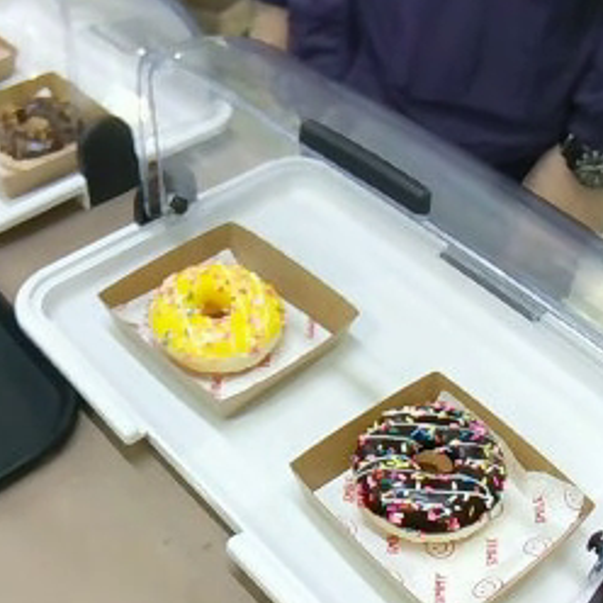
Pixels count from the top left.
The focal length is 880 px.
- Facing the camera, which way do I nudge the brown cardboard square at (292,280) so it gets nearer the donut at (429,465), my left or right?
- left
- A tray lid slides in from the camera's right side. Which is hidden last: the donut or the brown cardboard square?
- the brown cardboard square
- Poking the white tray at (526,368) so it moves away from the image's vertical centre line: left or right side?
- left
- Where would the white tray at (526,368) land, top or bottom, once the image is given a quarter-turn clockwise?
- bottom
